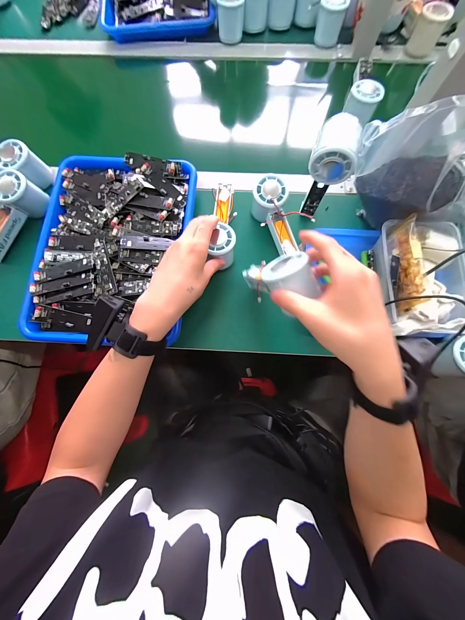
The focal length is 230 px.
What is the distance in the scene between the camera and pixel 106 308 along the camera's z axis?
0.29 metres

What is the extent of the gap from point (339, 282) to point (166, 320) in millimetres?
197

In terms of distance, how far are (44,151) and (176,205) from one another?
1511 mm

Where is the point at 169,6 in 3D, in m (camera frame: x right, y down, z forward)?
(-0.139, -0.673, 0.512)

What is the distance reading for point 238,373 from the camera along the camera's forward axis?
0.83 meters

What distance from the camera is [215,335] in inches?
15.14

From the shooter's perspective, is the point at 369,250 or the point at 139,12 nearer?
the point at 369,250

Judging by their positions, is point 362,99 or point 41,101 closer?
point 362,99

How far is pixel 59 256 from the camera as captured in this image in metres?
0.38

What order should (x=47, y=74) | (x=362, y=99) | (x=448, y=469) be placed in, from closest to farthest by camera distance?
(x=362, y=99), (x=448, y=469), (x=47, y=74)

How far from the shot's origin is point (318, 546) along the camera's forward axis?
0.768ft

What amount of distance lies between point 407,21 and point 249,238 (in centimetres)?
61.5

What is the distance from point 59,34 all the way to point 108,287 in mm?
703

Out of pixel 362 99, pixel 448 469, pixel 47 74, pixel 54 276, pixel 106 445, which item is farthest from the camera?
pixel 47 74

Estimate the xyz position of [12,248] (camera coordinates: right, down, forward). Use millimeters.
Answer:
(-397, -110, 418)

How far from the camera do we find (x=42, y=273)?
0.37m

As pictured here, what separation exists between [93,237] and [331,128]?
388 mm

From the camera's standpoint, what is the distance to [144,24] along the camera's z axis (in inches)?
20.55

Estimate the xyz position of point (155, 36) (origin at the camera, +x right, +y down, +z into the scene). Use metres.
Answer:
(-0.179, -0.637, 0.540)

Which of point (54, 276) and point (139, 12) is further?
point (139, 12)

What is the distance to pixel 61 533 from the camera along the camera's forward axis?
21.8 cm

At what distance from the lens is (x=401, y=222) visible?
33.8cm

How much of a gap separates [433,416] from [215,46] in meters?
0.98
